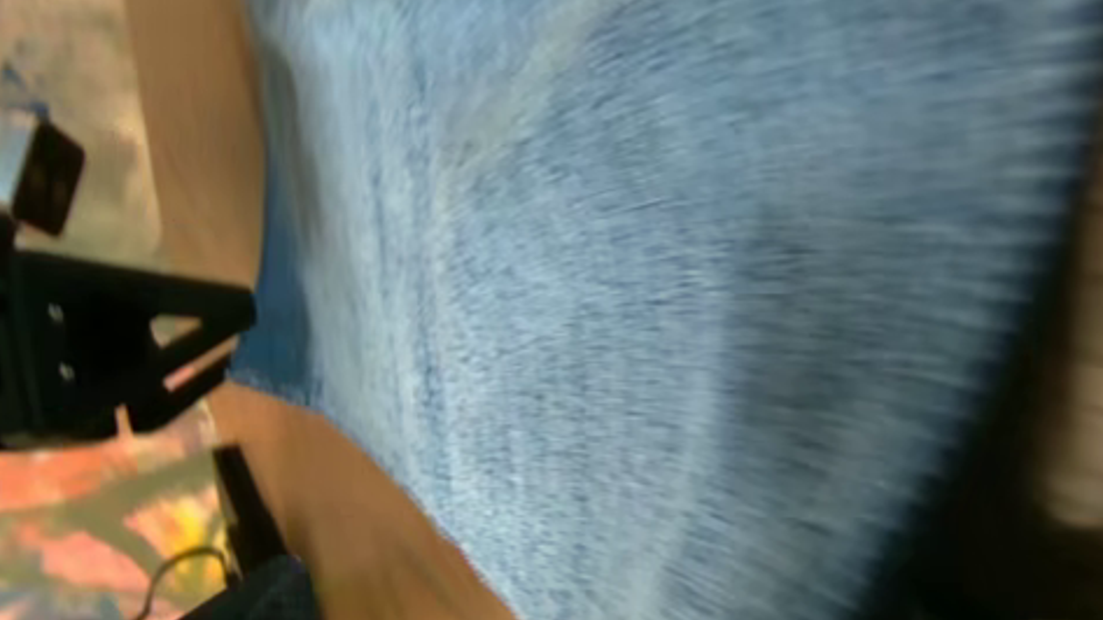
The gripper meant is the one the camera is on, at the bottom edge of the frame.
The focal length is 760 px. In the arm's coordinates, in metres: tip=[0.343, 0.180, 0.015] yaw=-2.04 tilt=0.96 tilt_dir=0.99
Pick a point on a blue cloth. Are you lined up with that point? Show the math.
Blue cloth: at (675, 152)
Spot straight below the gripper: (743, 536)
Gap right in the picture ≈ -0.020 m
Gap up in the picture ≈ 0.054 m
Picture right, in the arm's axes = (cos(yaw), sin(yaw)) = (cos(-2.04), sin(-2.04)) = (-0.452, -0.892)
Picture up, in the arm's axes = (-sin(yaw), cos(yaw)) = (0.892, -0.452)
Move = gap right · picture right + gap up · picture up = -0.020 · (-0.452, -0.892) + 0.054 · (0.892, -0.452) = (0.057, -0.007) m
Goal = tip + move = (0.343, 0.180) + (0.057, -0.007) = (0.400, 0.173) m
Distance to move = √(0.057² + (-0.007)²) = 0.057 m
Lined up (within 0.02 m)? 0.057 ≥ 0.02, so no
